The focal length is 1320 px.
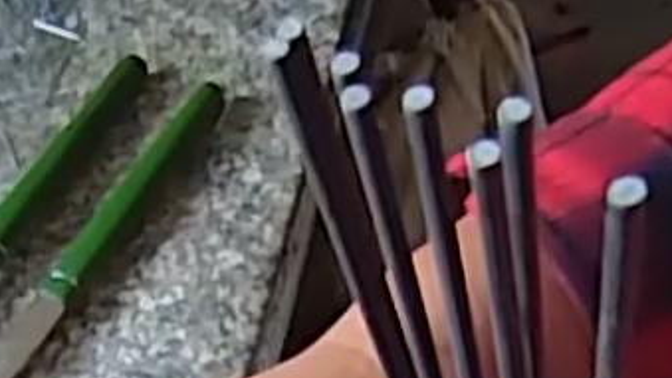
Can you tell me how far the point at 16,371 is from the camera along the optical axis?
0.37 meters

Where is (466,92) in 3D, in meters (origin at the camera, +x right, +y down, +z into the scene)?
(0.093, -0.070, 0.973)

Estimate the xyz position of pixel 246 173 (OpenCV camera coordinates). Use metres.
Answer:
(-0.029, -0.005, 0.428)

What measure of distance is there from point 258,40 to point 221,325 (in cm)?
12.3

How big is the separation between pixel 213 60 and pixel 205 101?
3.2cm

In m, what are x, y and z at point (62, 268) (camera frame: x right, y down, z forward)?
(-0.082, 0.024, 0.388)

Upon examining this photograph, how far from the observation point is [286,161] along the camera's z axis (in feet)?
1.42

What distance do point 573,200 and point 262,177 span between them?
118mm

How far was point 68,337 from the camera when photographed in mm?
384

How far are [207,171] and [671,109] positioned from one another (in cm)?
14.4

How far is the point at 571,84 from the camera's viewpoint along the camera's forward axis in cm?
142.0

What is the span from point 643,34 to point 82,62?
1.11m

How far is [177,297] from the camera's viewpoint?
396 millimetres

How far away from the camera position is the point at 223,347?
38.4 cm

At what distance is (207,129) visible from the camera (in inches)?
17.22

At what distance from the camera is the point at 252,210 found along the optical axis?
419 mm

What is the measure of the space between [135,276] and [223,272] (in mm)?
27

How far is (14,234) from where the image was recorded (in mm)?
406
